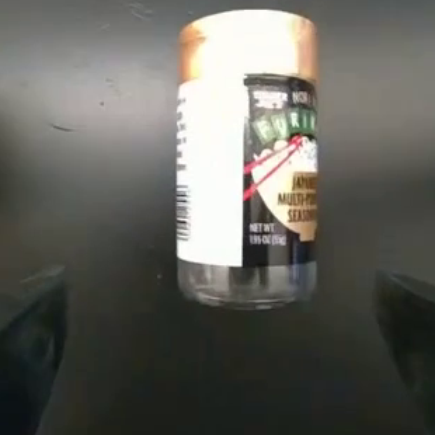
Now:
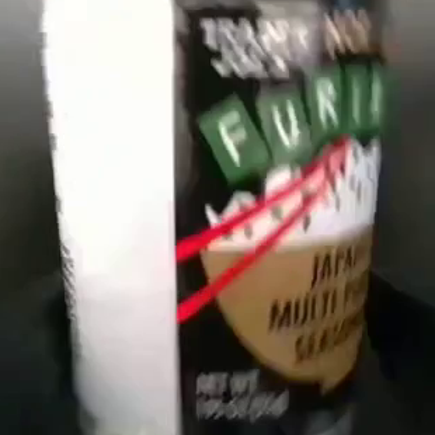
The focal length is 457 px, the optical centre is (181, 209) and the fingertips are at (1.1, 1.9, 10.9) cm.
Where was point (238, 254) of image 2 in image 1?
[265, 172]
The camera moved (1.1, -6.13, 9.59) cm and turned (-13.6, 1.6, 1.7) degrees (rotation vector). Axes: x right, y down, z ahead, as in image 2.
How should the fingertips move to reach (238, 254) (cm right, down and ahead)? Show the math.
Same point in image 1: (265, 172)
Lens distortion: small
Without the rotation = (265, 172) rotated by (13.6, -1.6, -1.7) degrees = (253, 57)
Shift in y = 57 − 254 = -197 px
Pixels from centre = 57 − 209 = -152 px
Depth = (focal length × move down − pixels from centre × move ahead) ÷ shift = (457 × (-6.13) − (-152) × 9.59) ÷ (-197) = (-2801.41 − (-1457.68)) ÷ (-197) = -1343.73 ÷ (-197) = 6.8 cm
Right of the camera = (x − centre x) × depth ÷ focal length = (238 − 181) × 6.8 ÷ 457 = 0.8 cm
Down from the camera = (y − centre y) × depth ÷ focal length = (254 − 209) × 6.8 ÷ 457 = 0.7 cm
From the fingertips = (right, down, depth) − fingertips = (0.8, 0.7, 6.8) − (1.1, 1.9, 10.9) = (-0.3, -1.2, -4.1) cm
Would the fingertips close on that exact spot? no
